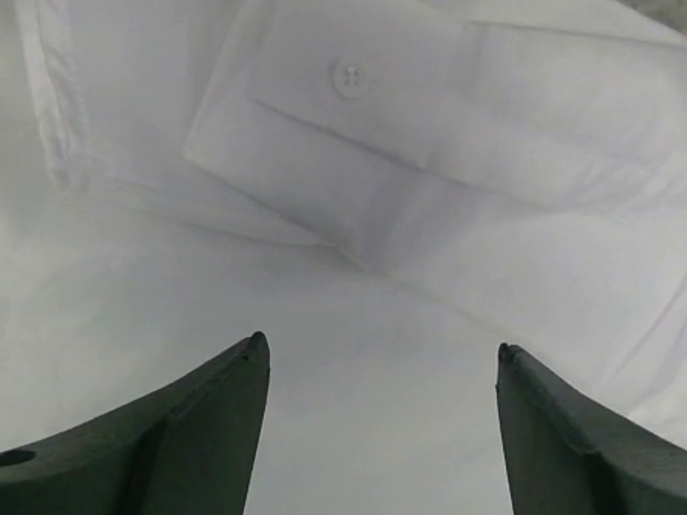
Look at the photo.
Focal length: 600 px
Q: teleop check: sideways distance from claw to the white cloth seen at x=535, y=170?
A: right 2.2 in
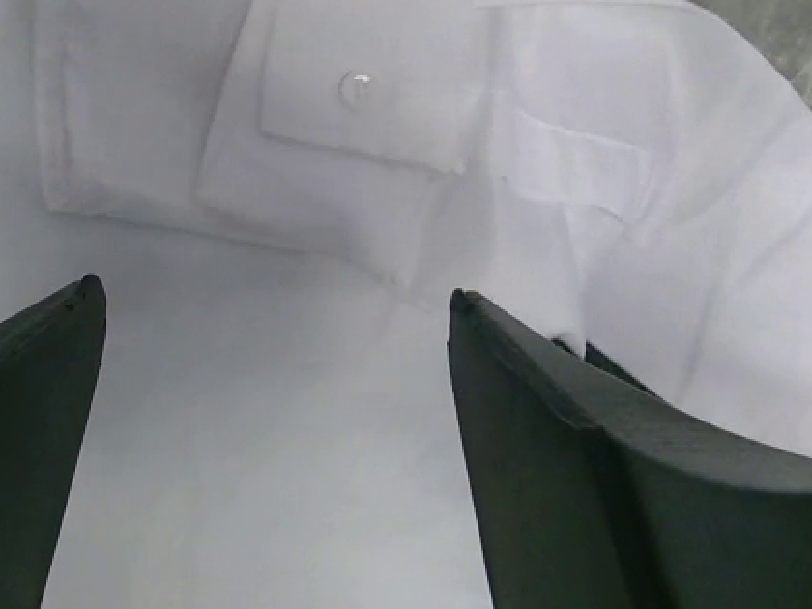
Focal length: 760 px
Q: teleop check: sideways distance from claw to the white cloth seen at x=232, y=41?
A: left 0.6 in
